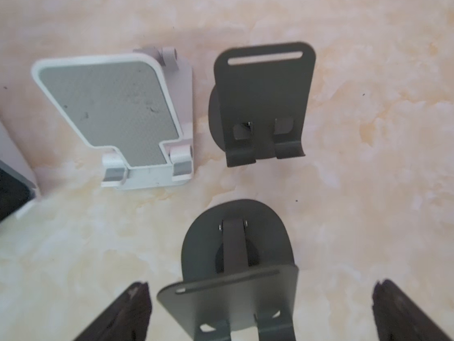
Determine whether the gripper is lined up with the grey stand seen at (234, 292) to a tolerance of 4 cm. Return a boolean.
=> true
